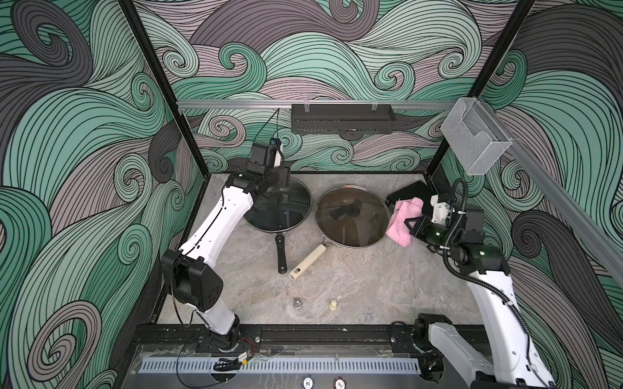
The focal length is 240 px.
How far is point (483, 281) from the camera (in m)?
0.453
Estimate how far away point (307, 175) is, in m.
1.225
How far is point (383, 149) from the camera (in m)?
1.180
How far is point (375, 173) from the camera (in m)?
1.241
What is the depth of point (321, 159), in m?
1.225
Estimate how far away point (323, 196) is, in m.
1.033
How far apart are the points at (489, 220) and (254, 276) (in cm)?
90.7
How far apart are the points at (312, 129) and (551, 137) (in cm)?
78.0
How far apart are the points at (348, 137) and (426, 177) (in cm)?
49.1
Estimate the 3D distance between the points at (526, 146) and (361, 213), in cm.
55.7
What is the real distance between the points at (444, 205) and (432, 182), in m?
0.687
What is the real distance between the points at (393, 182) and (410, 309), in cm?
60.0
